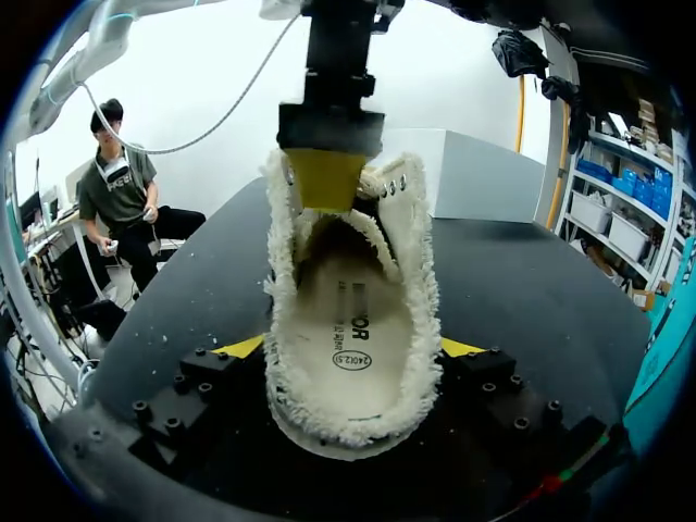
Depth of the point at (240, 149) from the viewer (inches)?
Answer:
50.4 in
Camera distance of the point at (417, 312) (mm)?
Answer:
94 mm
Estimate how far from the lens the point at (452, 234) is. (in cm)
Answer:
29.3 cm
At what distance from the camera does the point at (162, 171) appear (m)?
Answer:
1.183 m
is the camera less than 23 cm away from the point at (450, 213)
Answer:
No
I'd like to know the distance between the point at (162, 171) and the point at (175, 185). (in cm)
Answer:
17.3 cm
